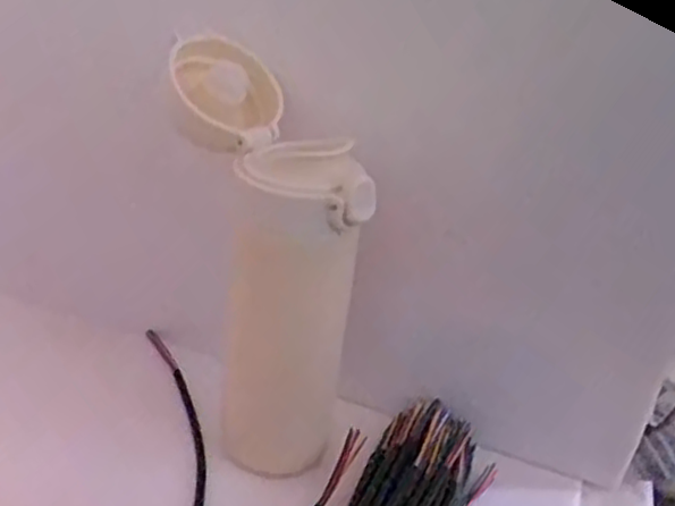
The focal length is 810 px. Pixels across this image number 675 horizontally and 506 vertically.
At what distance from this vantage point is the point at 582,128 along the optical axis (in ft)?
0.901

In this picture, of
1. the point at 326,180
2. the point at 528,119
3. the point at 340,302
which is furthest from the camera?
the point at 340,302

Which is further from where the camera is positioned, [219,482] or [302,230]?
[219,482]

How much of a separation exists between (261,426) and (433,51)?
219mm

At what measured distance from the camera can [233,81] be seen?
40.8cm

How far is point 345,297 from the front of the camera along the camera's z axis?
41.0cm

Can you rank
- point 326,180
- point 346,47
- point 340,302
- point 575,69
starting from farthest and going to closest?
point 346,47 > point 340,302 > point 326,180 > point 575,69

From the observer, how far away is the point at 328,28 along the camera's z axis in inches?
18.77

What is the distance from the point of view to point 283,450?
446 millimetres

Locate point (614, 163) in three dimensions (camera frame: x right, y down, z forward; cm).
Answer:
(9.1, -2.9, 26.9)

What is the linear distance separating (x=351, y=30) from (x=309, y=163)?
0.407 feet

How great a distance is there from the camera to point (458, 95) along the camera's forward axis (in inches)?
15.14

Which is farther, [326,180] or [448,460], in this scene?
[448,460]

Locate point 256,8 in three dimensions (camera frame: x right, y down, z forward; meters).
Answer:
(-0.054, -0.162, 0.533)

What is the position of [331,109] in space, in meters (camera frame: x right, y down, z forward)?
(-0.004, -0.092, 0.519)

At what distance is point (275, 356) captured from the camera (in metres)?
0.426

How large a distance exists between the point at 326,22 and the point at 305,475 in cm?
26.2

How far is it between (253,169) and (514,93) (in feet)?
0.413

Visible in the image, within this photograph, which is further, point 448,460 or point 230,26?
point 230,26

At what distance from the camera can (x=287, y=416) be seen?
1.438 feet

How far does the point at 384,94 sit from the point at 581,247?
0.152 m

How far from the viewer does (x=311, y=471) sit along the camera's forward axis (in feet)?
1.460

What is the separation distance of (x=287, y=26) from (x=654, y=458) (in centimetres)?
34.8
